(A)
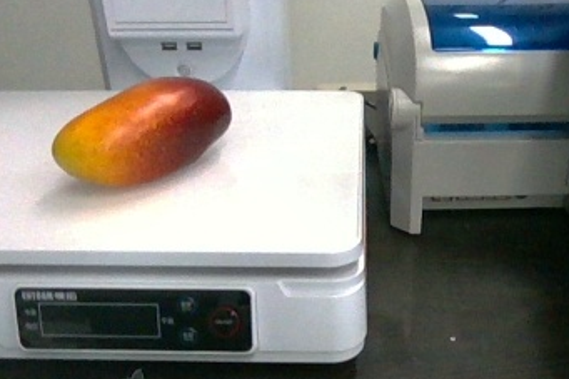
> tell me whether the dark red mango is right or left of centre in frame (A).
Left.
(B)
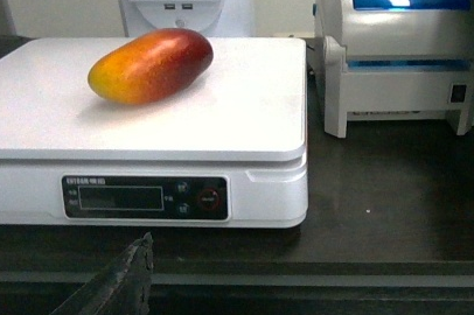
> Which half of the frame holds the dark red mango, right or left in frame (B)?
Left.
